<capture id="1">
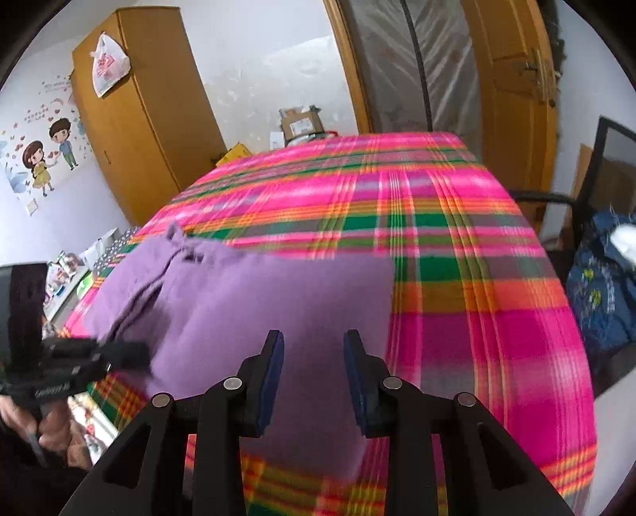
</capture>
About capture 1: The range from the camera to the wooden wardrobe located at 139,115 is 33.8 inches.
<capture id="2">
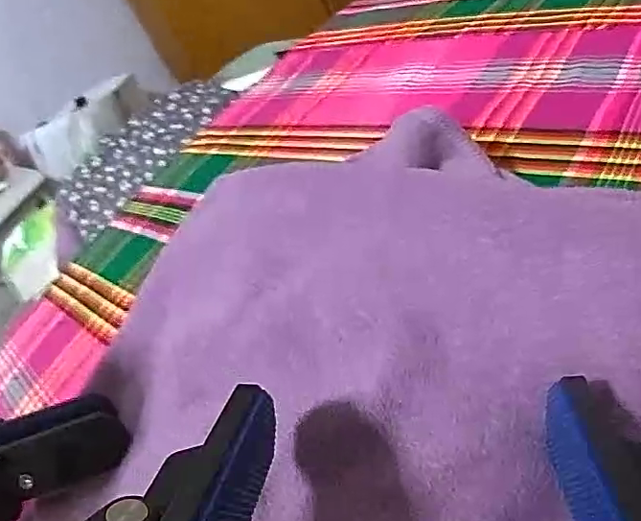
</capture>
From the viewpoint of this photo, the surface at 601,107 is 9.3 inches away.
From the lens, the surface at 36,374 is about 12.1 inches away.
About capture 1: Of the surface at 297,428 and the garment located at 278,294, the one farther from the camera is the garment located at 278,294.
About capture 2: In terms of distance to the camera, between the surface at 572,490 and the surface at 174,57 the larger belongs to the surface at 174,57.
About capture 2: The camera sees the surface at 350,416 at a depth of 5.1 inches.
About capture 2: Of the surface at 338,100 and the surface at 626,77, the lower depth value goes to the surface at 626,77.
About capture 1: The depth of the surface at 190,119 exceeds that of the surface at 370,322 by 40.3 inches.
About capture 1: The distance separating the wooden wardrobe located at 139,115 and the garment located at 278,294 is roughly 56.6 inches.
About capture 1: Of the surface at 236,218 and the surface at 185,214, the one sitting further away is the surface at 185,214.
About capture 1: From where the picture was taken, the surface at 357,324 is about 5.9 inches away.
